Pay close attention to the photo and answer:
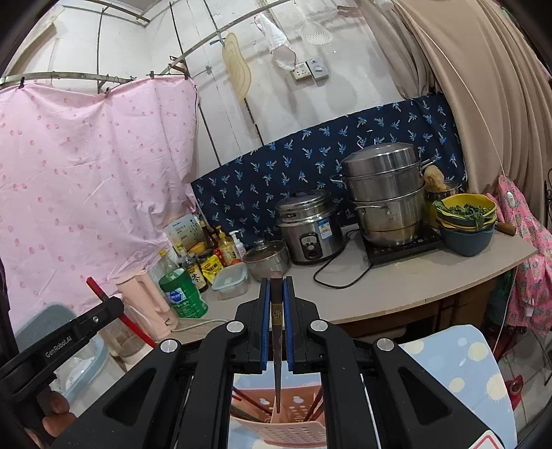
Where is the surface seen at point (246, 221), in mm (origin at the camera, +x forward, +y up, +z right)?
(1192, 59, -173)

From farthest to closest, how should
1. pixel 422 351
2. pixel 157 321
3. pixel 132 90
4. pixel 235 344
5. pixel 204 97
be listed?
1. pixel 204 97
2. pixel 132 90
3. pixel 157 321
4. pixel 422 351
5. pixel 235 344

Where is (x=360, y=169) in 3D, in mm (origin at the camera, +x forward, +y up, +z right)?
(601, 193, 254)

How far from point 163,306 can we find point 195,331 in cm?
13.1

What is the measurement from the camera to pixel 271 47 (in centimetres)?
67.7

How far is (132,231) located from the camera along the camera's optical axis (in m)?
0.738

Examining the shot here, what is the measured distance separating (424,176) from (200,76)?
1.303 metres

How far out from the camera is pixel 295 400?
0.264m

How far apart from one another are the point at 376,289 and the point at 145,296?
711mm

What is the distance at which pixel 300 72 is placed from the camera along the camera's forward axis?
85.7cm

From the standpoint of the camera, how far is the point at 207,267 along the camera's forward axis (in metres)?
0.944

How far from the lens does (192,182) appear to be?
1147 millimetres

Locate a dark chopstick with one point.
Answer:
[276, 310]

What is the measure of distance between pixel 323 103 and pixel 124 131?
3.246 feet

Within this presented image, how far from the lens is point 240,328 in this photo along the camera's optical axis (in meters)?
0.070

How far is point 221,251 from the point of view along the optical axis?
1.012 metres

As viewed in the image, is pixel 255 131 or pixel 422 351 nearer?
pixel 422 351

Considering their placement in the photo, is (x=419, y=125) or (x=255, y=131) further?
(x=255, y=131)
